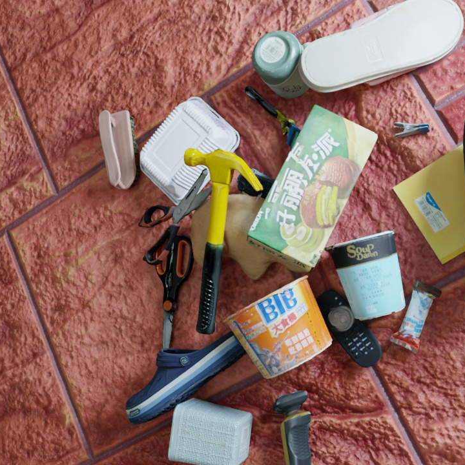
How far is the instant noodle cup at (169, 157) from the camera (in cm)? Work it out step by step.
Edge pixels: (151, 181), (219, 115)
True span across the view ~ 16.9 cm
Apparent span = sqrt((219 - 151)**2 + (181 - 115)**2) = 95 px
Focal length ~ 590 px
Distance from the camera = focal length * true span / apparent span = 590 * 16.9 / 95 = 105.0 cm
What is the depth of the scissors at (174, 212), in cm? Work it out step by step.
Edge pixels: (206, 169), (143, 259)
True span across the view ~ 18.9 cm
Apparent span = sqrt((206 - 143)**2 + (259 - 169)**2) = 110 px
Distance from the camera = focal length * true span / apparent span = 590 * 18.9 / 110 = 101.4 cm
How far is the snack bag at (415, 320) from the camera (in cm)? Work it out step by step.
Edge pixels: (430, 285), (402, 347)
True span across the view ~ 10.3 cm
Apparent span = sqrt((430 - 402)**2 + (347 - 285)**2) = 68 px
Distance from the camera = focal length * true span / apparent span = 590 * 10.3 / 68 = 89.4 cm
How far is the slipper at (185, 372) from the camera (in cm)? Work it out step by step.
Edge pixels: (126, 413), (232, 332)
True span across the view ~ 22.2 cm
Apparent span = sqrt((232 - 126)**2 + (413 - 332)**2) = 133 px
Distance from the camera = focal length * true span / apparent span = 590 * 22.2 / 133 = 98.5 cm
